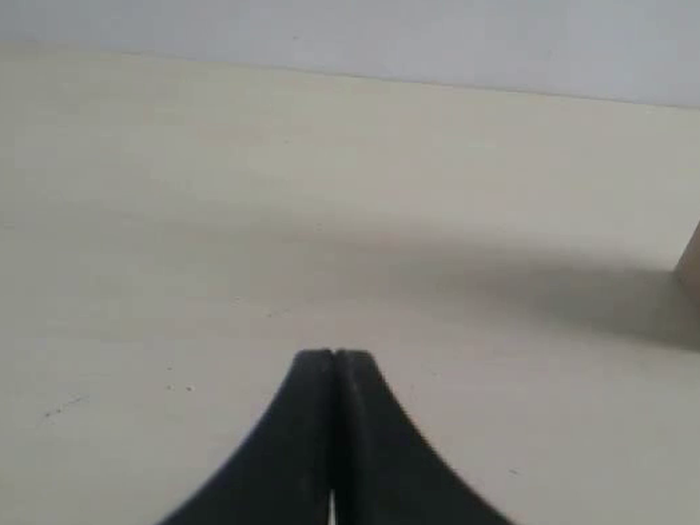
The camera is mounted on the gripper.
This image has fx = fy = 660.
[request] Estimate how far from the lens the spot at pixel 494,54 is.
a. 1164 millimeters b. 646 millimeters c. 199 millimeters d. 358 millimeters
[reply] b. 646 millimeters
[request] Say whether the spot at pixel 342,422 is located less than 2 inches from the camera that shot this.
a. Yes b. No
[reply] b. No
